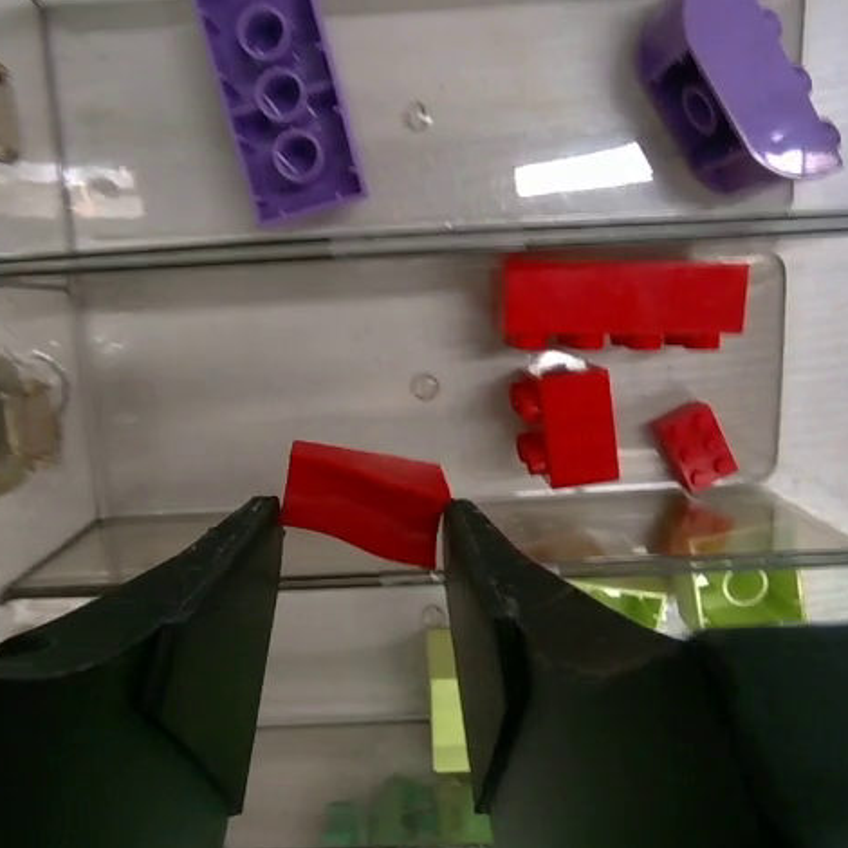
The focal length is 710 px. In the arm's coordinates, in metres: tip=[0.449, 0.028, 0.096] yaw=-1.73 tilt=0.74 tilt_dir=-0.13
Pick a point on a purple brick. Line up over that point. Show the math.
Purple brick: at (264, 36)
Where the gripper would land: (356, 512)
Gap right in the image ≈ -0.026 m
Gap up in the image ≈ 0.115 m
Image right, in the arm's axes = (cos(yaw), sin(yaw)) = (cos(-1.73), sin(-1.73)) = (-0.159, -0.987)
Image up, in the arm's axes = (-sin(yaw), cos(yaw)) = (0.987, -0.159)
Move = gap right × image right + gap up × image up = -0.026 × (-0.159, -0.987) + 0.115 × (0.987, -0.159) = (0.118, 0.007) m
New position = tip + move = (0.449, 0.028) + (0.118, 0.007) = (0.567, 0.035) m
Distance to move = √(0.118² + 0.007²) = 0.118 m
Lined up before moving (within 0.02 m)? 0.118 ≥ 0.02, so no
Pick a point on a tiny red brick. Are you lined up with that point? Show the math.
Tiny red brick: at (693, 444)
Where the gripper would land: (356, 512)
Gap right in the image ≈ 0.100 m
Gap up in the image ≈ 0.002 m
Image right, in the arm's axes = (cos(yaw), sin(yaw)) = (cos(-1.73), sin(-1.73)) = (-0.159, -0.987)
Image up, in the arm's axes = (-sin(yaw), cos(yaw)) = (0.987, -0.159)
Move = gap right × image right + gap up × image up = 0.100 × (-0.159, -0.987) + 0.002 × (0.987, -0.159) = (-0.014, -0.099) m
New position = tip + move = (0.449, 0.028) + (-0.014, -0.099) = (0.435, -0.071) m
Distance to move = √((-0.014)² + (-0.099)²) = 0.100 m
Lined up (within 0.02 m)? 0.100 ≥ 0.02, so no
